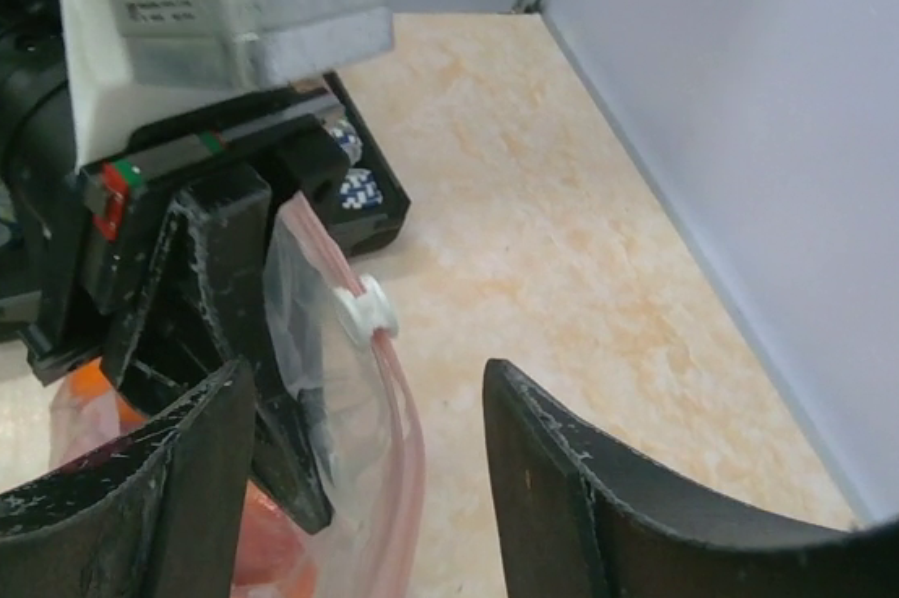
Input: The pinkish zipper strip at (409, 464) won't move. To reach it, does the little white slider at (367, 310) go up or down in the image?
1. down 2. up
Output: 1
Input: Will moving the gripper forward by 1 centimeter undershoot the little white slider at (367, 310) at the fingertips?
1. Yes 2. No
Output: 1
